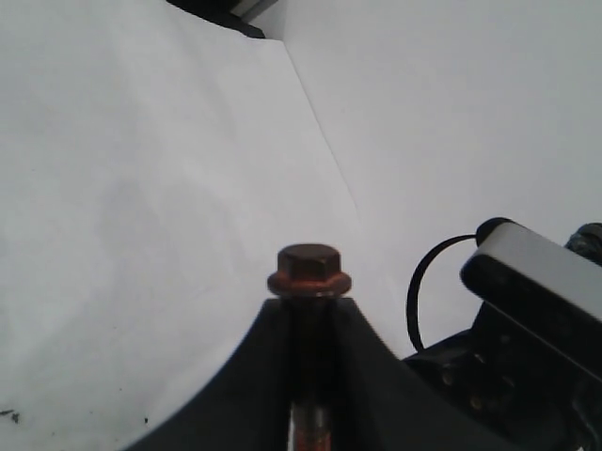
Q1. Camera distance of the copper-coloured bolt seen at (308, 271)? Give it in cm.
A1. 10.7 centimetres

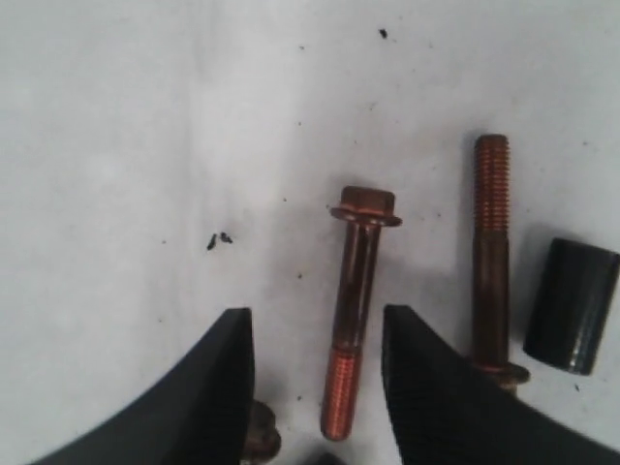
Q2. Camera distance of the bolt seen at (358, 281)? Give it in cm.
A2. 13.9 centimetres

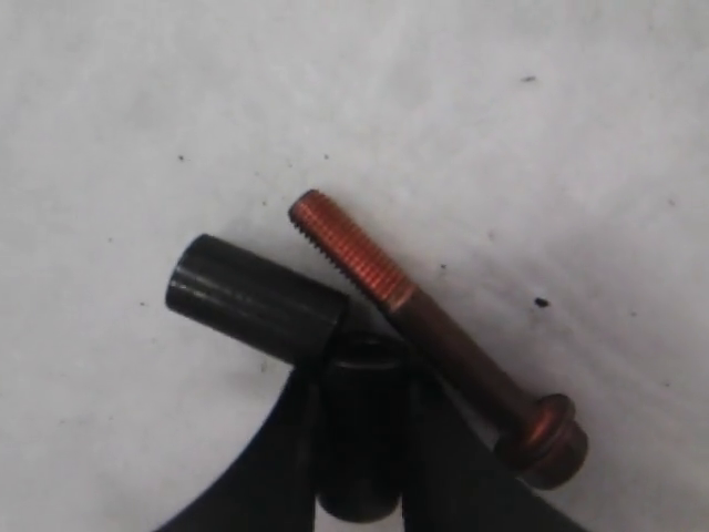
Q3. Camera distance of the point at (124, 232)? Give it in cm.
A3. 13.4 centimetres

